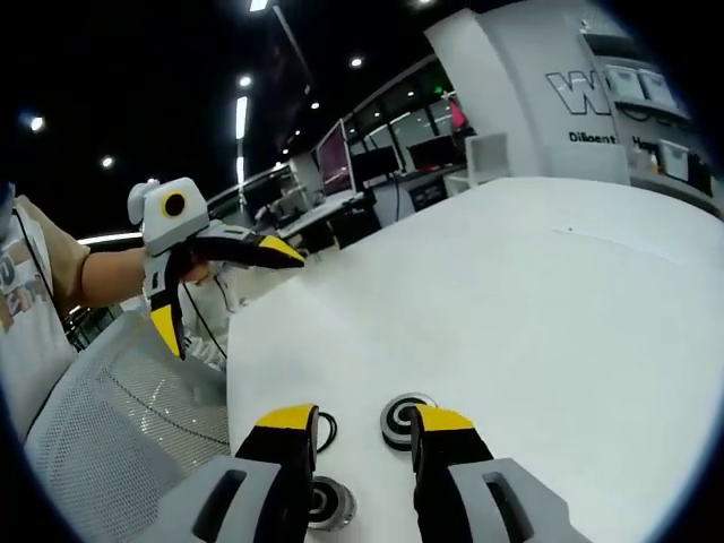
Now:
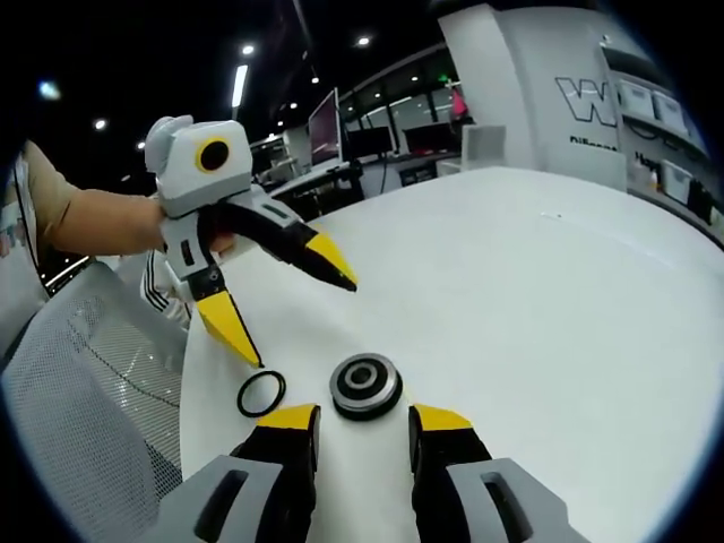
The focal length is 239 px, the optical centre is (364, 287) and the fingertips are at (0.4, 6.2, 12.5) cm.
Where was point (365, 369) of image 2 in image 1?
[410, 407]
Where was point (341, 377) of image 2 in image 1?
[389, 414]
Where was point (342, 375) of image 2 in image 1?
[390, 412]
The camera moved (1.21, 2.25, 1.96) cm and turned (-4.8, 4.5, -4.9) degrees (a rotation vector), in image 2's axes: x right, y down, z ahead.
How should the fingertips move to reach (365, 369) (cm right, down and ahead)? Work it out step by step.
Match in image 1: (410, 407)
Lens distortion: too large to triangulate
Depth ≈ 13.9 cm
Right of the camera ≈ 0.1 cm
Down from the camera ≈ 5.0 cm
Offset = (right, down, depth) - fingertips = (0.1, 5.0, 13.9) - (0.4, 6.2, 12.5) = (-0.3, -1.2, 1.4) cm
If I closed now, would that point be between the fingertips? maybe
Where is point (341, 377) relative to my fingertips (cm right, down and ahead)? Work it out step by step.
Match in image 1: (389, 414)
Lens distortion: too large to triangulate
Depth ≈ 13.9 cm
Right of the camera ≈ -1.5 cm
Down from the camera ≈ 5.5 cm
Offset = (right, down, depth) - fingertips = (-1.5, 5.5, 13.9) - (0.4, 6.2, 12.5) = (-1.9, -0.7, 1.4) cm
If I closed now, would that point be between the fingertips? maybe
